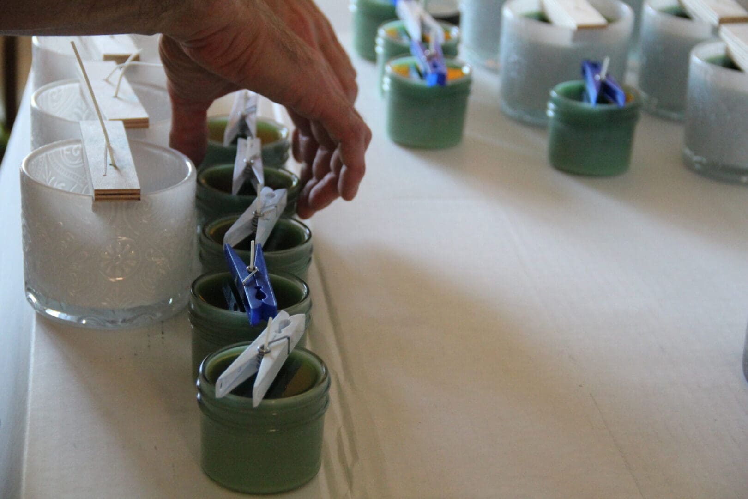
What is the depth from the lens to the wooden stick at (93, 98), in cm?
65.3
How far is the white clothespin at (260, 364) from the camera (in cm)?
50.2
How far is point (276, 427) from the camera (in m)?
0.50
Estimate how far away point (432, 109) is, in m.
1.01
